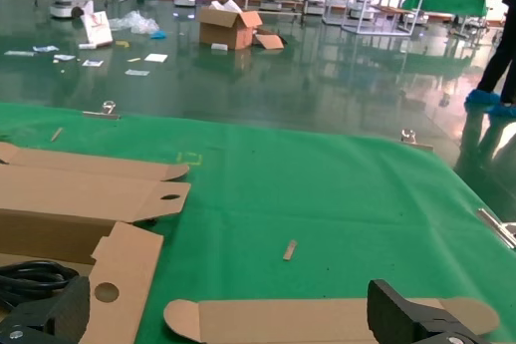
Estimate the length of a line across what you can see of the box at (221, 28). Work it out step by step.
Actual size ~ 55.4 cm
Edge pixels: (200, 27), (252, 30)
Size in pixels = sqrt((252 - 200)**2 + (30 - 27)**2) = 52 px
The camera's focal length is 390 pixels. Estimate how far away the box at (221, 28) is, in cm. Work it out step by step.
Depth = focal length * actual size / size in pixels = 390 * 55.4 / 52 = 415.5 cm
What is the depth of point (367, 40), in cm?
471.9
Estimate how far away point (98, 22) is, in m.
3.811
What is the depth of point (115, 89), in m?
2.959
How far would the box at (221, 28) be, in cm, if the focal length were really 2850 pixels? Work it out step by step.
Depth = focal length * actual size / size in pixels = 2850 * 55.4 / 52 = 3036.3 cm
